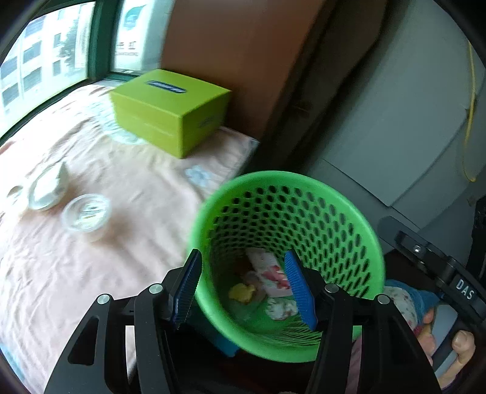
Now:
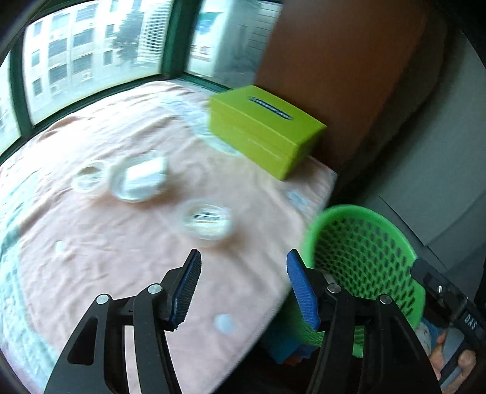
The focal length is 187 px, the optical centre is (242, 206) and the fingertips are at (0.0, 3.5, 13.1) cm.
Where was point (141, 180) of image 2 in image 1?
[45, 188]
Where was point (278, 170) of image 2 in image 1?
[175, 148]
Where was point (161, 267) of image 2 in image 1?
[64, 266]
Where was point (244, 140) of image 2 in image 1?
[142, 125]
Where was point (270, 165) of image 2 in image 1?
[167, 144]
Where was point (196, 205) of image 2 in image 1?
[83, 201]
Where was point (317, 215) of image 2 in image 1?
[218, 188]
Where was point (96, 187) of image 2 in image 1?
[18, 204]
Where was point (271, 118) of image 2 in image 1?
[160, 96]
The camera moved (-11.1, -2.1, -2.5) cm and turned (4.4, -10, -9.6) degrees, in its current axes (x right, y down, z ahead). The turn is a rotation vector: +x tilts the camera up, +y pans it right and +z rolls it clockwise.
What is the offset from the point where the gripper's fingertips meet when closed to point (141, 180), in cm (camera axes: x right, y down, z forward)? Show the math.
Match in image 1: (45, 188)
Lens distortion: too large to triangulate
Estimated depth ≈ 22.2 cm
Right of the camera ≈ -13.3 cm
Down from the camera ≈ -3.5 cm
Offset = (right, down, depth) - fingertips = (-13.3, -3.5, 22.2) - (0.0, 3.5, 13.1) = (-13.3, -7.0, 9.1) cm
Between the fingers? no
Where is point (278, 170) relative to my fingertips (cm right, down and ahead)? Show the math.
Match in image 1: (175, 148)
Lens distortion: too large to triangulate
Estimated depth ≈ 33.3 cm
Right of the camera ≈ 6.6 cm
Down from the camera ≈ -6.5 cm
Offset = (right, down, depth) - fingertips = (6.6, -6.5, 33.3) - (0.0, 3.5, 13.1) = (6.6, -10.0, 20.2) cm
Between the fingers? no
